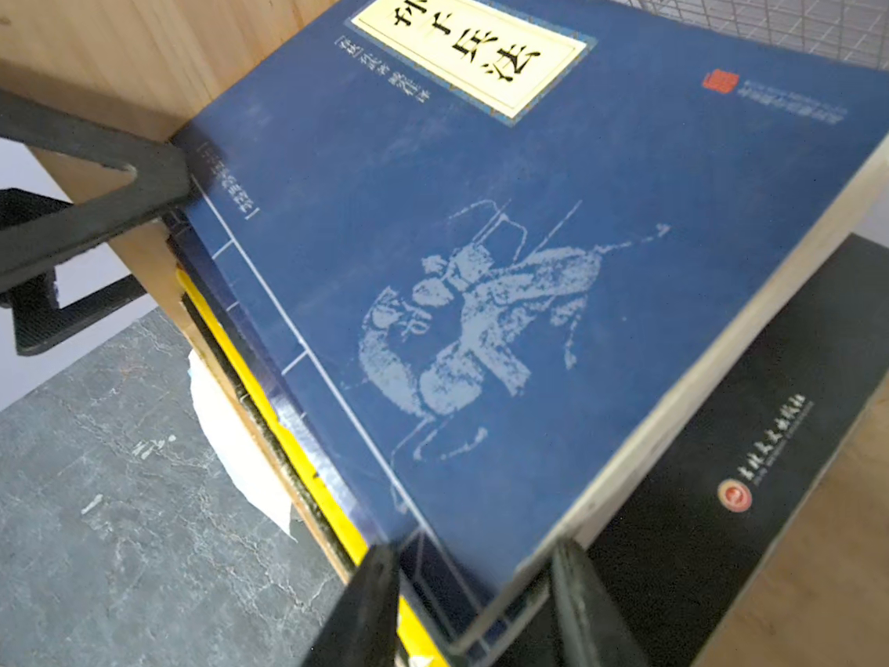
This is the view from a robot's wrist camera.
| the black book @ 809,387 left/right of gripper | Right |
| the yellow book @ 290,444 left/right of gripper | Left |
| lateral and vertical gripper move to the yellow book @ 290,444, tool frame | Left: 2 inches and down: 1 inch |
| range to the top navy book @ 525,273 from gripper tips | 2 inches |
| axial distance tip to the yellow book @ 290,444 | 2 inches |
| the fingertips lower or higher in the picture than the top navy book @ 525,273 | Lower |
